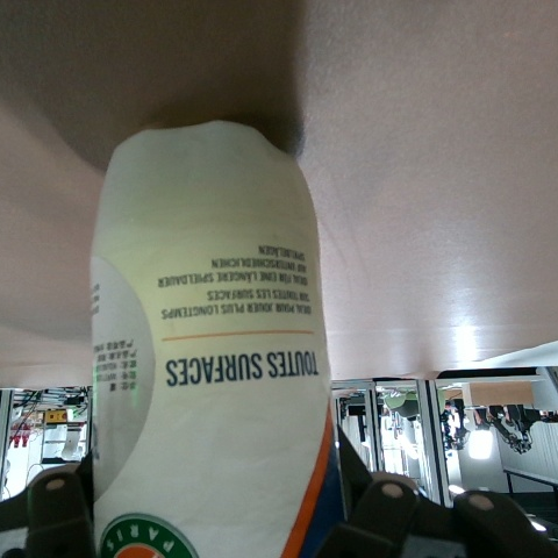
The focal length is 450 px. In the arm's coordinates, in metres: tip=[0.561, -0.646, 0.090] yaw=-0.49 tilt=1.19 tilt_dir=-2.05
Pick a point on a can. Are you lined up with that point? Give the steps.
Can: at (212, 337)
Spot straight below the gripper: (221, 204)
Gap right in the picture ≈ 0.001 m
Gap up in the picture ≈ 0.068 m (as if seen from straight overhead; perspective puts the point's pixel below the landing spot)
Picture right, in the arm's axes = (cos(yaw), sin(yaw)) = (cos(-0.49), sin(-0.49)) = (0.882, -0.471)
Picture up, in the arm's axes = (-sin(yaw), cos(yaw)) = (0.471, 0.882)
Move = gap right × picture right + gap up × picture up = 0.001 × (0.882, -0.471) + 0.068 × (0.471, 0.882) = (0.033, 0.060) m
Target = tip + move = (0.561, -0.646) + (0.033, 0.060) = (0.594, -0.586) m
Distance to move = √(0.033² + 0.060²) = 0.068 m
Lined up (within 0.02 m)? 0.068 ≥ 0.02, so no
